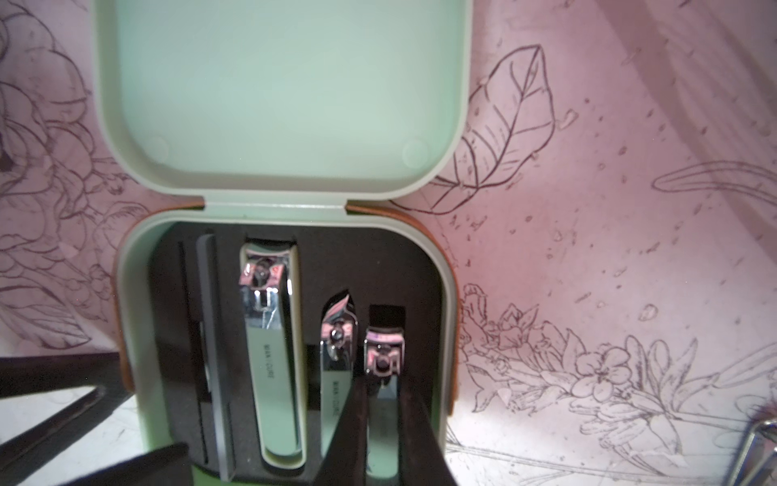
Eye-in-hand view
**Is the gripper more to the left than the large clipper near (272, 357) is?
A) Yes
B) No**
B) No

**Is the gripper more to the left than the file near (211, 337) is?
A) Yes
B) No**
B) No

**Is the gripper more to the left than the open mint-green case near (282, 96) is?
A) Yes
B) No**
B) No

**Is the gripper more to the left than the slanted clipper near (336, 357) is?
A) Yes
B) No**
B) No

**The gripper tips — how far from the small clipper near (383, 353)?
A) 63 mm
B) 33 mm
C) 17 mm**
C) 17 mm

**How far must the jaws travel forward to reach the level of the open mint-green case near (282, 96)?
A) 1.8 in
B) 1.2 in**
B) 1.2 in

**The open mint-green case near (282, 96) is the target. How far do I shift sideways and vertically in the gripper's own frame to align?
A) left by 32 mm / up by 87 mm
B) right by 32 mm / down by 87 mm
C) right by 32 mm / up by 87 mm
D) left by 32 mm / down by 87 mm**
A) left by 32 mm / up by 87 mm

